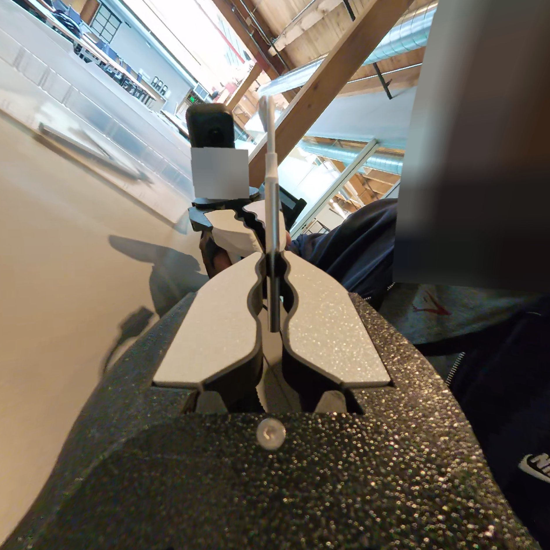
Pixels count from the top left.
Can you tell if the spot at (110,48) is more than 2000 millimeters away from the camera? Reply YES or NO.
YES.
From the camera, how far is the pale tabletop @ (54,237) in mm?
188 millimeters.
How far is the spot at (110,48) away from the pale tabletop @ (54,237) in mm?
6845 millimeters.
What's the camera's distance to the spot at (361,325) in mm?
80 millimeters.
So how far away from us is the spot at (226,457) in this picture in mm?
45 millimeters.
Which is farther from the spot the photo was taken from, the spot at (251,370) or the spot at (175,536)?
The spot at (251,370).
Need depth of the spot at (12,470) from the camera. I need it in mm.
88 millimeters.
